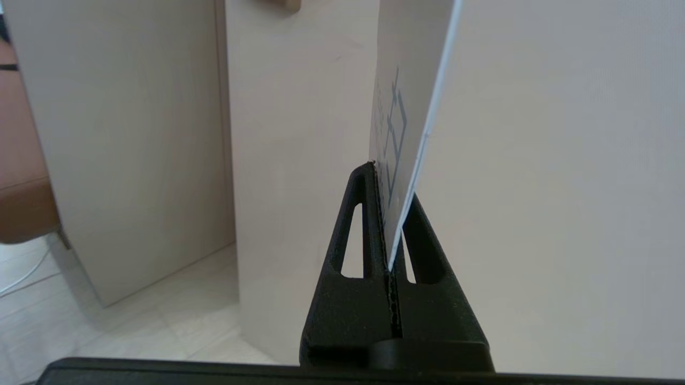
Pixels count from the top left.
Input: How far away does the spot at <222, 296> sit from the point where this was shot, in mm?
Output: 1007 mm
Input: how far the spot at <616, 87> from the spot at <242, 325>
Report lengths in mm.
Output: 863 mm
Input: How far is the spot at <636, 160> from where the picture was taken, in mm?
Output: 254 mm
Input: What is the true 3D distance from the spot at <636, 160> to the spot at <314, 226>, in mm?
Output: 378 mm
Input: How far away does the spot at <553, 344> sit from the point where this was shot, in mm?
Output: 390 mm
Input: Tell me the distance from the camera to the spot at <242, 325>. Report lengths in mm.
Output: 858 mm
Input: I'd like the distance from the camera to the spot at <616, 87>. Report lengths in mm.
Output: 238 mm
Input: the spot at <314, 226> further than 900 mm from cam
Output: no
